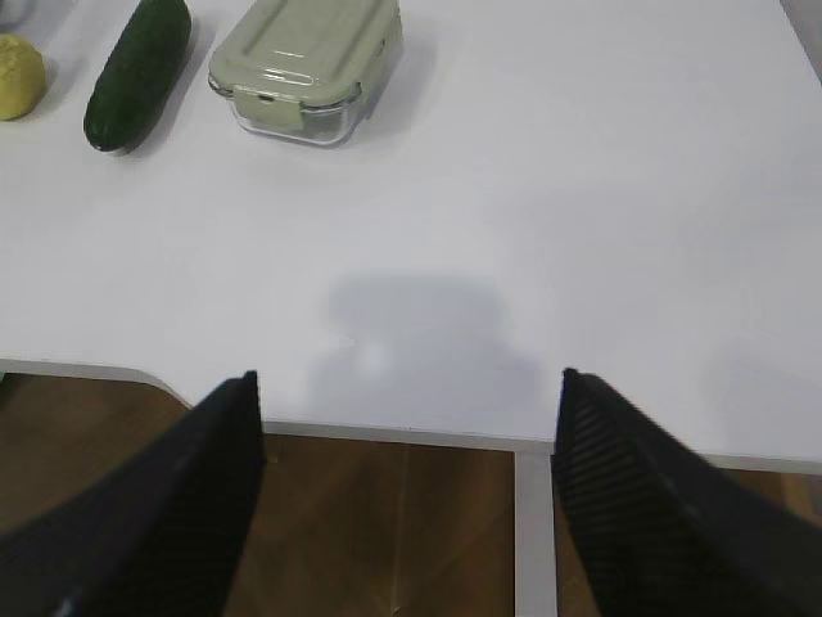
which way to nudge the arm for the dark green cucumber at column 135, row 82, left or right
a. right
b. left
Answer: b.
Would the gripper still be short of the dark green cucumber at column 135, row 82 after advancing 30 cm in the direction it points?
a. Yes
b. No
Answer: a.
